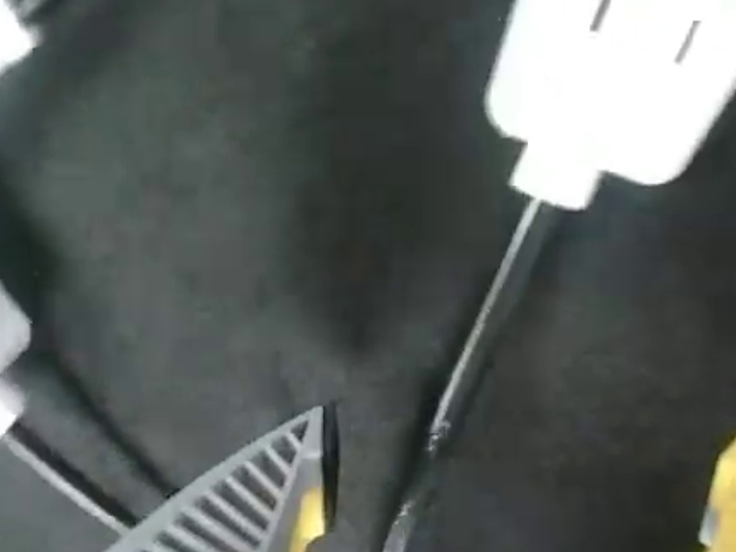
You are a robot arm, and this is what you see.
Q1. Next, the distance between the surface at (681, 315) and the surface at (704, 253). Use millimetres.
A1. My estimate is 11 mm.

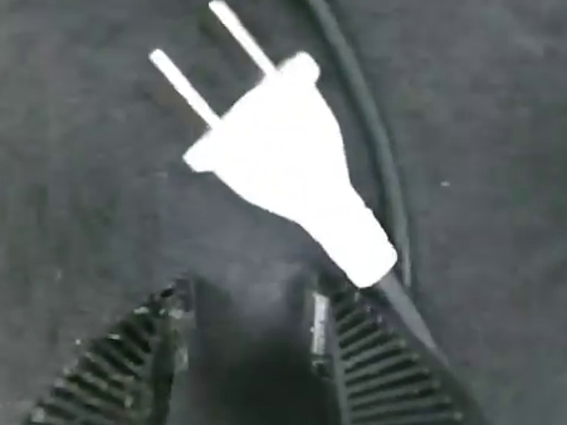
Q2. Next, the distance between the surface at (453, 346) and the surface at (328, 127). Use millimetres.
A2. My estimate is 61 mm.

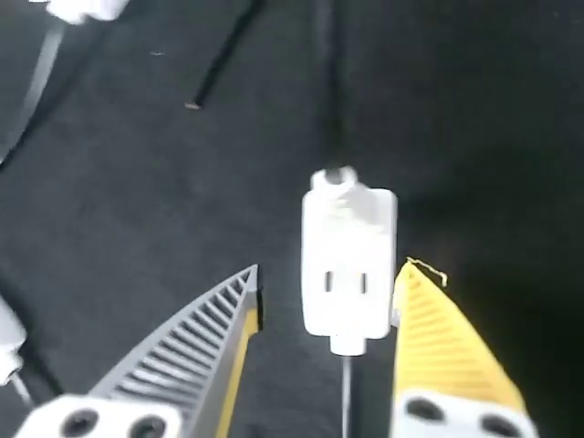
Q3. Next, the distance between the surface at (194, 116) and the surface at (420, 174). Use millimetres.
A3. My estimate is 87 mm.

